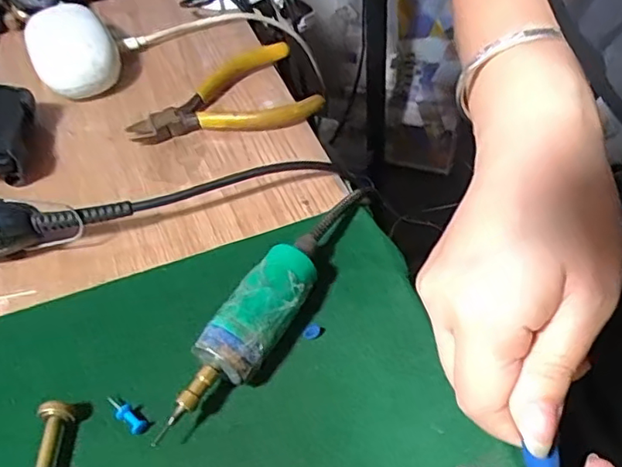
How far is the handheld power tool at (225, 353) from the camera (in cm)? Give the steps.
Edges: (310, 237), (155, 445)
Physical size across the line of sight ≈ 11.5 cm
Apparent size = √((310 − 155)² + (445 − 237)²) = 259 px
Focal length ≈ 580 px
Depth = focal length × physical size ÷ apparent size = 580 × 11.5 ÷ 259 = 25.8 cm
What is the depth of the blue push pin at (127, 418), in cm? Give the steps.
Edges: (109, 397), (144, 433)
Physical size across the line of sight ≈ 2.2 cm
Apparent size = √((144 − 109)² + (433 − 397)²) = 50 px
Depth = focal length × physical size ÷ apparent size = 580 × 2.2 ÷ 50 = 25.5 cm
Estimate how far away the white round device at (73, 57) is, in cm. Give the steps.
Edges: (26, 52), (120, 52)
Physical size across the line of sight ≈ 6.8 cm
Apparent size = 120 − 26 = 94 px
Depth = focal length × physical size ÷ apparent size = 580 × 6.8 ÷ 94 = 42.0 cm
